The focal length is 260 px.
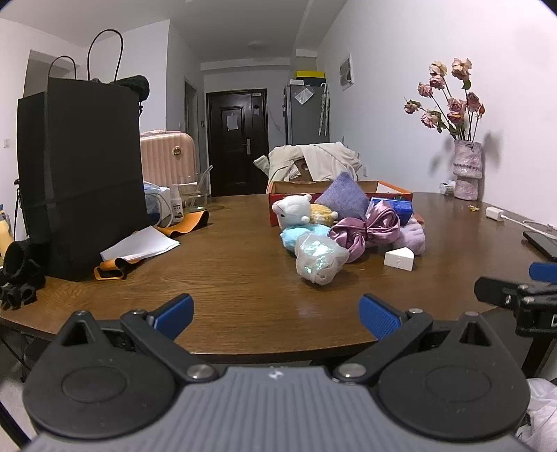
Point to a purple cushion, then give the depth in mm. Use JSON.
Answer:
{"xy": [343, 194], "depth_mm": 463}

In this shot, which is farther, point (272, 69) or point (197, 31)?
point (272, 69)

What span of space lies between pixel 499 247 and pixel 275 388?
0.559 m

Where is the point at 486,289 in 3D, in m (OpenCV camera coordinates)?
(0.149, 0.041, 0.138)

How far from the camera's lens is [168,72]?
2463 mm

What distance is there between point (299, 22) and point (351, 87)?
1476 mm

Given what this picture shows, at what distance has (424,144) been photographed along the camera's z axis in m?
1.222

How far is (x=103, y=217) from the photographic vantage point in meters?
0.381

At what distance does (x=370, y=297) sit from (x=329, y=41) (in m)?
3.535

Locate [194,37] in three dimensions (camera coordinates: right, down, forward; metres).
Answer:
(-1.200, -2.818, 2.848)

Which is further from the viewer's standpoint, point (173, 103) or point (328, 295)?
point (173, 103)

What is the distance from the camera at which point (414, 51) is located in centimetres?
108.7

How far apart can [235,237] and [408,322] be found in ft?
1.433

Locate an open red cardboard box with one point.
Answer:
(389, 189)

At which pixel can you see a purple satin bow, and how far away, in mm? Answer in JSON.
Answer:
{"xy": [365, 231], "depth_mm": 386}

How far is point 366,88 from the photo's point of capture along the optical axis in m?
1.887

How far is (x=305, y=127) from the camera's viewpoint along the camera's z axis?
316.9cm

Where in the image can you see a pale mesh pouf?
(319, 259)

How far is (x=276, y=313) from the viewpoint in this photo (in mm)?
264

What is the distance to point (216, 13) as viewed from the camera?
2.242 m

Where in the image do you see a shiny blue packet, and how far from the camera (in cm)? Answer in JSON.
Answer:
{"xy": [397, 209], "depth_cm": 39.6}

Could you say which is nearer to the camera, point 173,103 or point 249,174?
point 173,103

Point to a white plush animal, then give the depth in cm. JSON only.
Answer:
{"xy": [294, 209], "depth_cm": 40.9}
